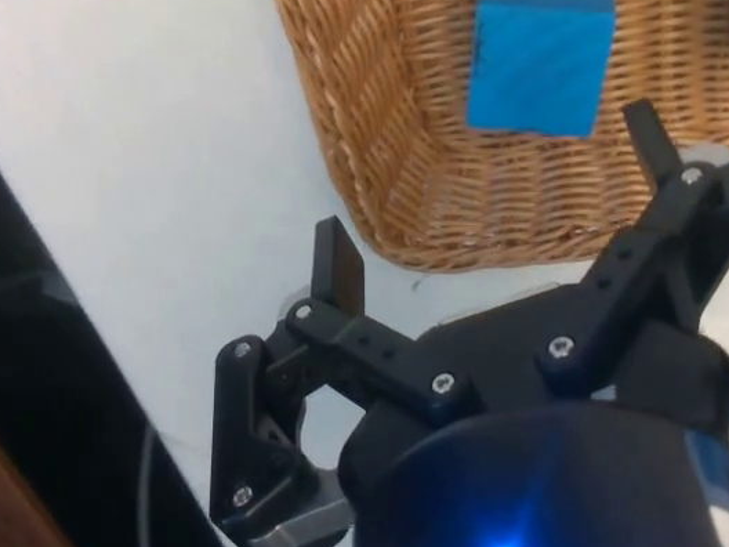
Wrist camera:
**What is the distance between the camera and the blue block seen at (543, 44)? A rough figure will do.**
31 cm

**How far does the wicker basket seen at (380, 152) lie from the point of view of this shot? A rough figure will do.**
38 cm

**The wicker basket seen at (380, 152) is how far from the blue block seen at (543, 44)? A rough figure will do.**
10 cm

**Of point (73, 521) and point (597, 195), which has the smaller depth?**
Point (597, 195)

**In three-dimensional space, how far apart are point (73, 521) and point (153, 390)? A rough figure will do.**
35 cm

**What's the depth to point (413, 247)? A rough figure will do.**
39 cm

